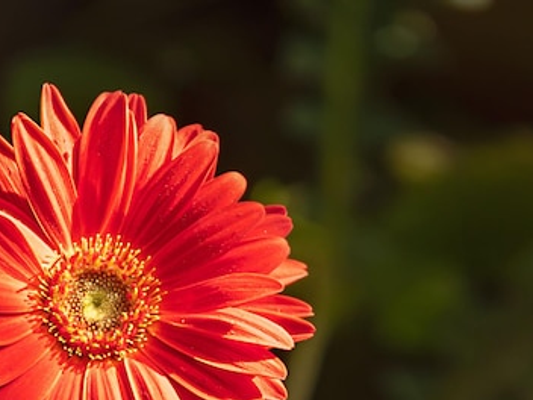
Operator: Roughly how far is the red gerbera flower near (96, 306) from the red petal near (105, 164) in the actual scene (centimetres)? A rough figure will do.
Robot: Best guess: 3 centimetres.
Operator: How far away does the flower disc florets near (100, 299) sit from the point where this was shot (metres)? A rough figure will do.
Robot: Around 0.38 metres.
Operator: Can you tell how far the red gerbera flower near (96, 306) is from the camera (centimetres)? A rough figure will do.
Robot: Its depth is about 38 centimetres.
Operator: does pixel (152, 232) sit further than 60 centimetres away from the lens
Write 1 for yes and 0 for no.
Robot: 0
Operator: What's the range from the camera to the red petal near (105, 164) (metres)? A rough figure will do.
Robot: 0.36 metres or so.
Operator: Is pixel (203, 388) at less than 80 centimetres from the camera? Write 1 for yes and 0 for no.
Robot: 1
